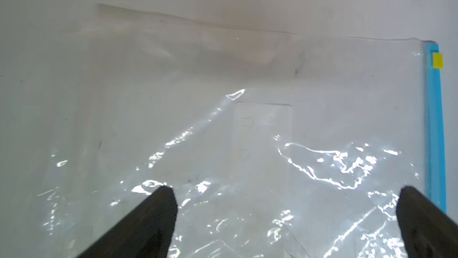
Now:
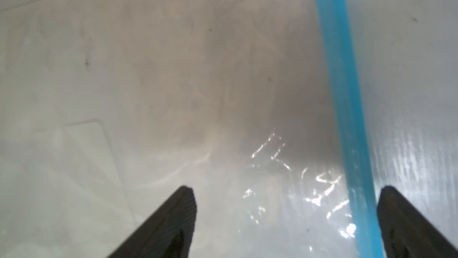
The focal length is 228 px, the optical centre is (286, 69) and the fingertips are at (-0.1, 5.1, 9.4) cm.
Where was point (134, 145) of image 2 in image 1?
[308, 126]
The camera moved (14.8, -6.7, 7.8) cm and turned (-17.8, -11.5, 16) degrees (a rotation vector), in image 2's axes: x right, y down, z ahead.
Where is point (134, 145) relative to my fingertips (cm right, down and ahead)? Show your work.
Same point in image 1: (308, 126)
Lens distortion: small
Corrected for the turn = (308, 126) rotated by (17.8, 11.5, -16) degrees = (360, 41)
Parallax in x = 360 − 134 = 226 px
Pixels from centre = 360 − 286 = 74 px
Depth = (focal length × move right − pixels from centre × move ahead) ÷ parallax = (228 × 14.8 − 74 × 7.8) ÷ 226 = (3374.4 − 577.2) ÷ 226 = 2797.2 ÷ 226 = 12.4 cm
Right of the camera ≈ -8.3 cm
Down from the camera ≈ 3.8 cm
From the fingertips = (right, down, depth) − fingertips = (-8.3, 3.8, 12.4) − (-0.1, 5.1, 9.4) = (-8.2, -1.3, 3.0) cm
Between the fingers? no
